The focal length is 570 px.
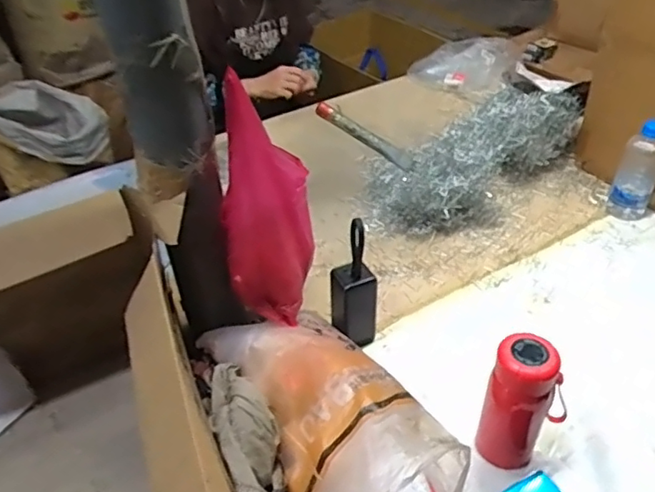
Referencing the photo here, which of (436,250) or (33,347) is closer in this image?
(33,347)

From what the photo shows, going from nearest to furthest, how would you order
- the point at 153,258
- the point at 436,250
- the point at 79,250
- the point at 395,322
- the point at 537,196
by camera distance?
the point at 153,258, the point at 79,250, the point at 395,322, the point at 436,250, the point at 537,196

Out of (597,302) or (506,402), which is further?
(597,302)

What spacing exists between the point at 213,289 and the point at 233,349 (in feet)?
0.338

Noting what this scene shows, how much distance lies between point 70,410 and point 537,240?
2.671ft

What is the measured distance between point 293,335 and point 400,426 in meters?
0.186

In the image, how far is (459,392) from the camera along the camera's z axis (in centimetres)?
82.4

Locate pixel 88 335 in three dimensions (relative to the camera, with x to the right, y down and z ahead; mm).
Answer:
(-331, 123, 790)

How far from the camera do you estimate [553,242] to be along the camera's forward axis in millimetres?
1038

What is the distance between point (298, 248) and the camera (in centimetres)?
73.2

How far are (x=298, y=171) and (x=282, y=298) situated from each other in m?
0.161

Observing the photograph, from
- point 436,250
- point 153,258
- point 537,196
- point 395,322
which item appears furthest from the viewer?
point 537,196

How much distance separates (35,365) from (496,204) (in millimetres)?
802

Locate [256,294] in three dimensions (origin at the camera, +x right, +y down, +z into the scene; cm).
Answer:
(-8.8, 6.0, 71.4)

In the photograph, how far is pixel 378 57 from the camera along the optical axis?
1.952m

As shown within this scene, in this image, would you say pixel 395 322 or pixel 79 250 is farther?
pixel 395 322

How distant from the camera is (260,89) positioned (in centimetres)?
140.9

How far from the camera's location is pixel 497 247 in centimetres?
102.3

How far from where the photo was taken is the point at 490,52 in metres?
1.553

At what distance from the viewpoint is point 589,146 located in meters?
1.188

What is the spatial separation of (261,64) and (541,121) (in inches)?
30.99

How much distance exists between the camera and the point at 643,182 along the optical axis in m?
1.054

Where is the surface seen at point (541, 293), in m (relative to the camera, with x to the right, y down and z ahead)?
(0.348, 0.078, 0.937)
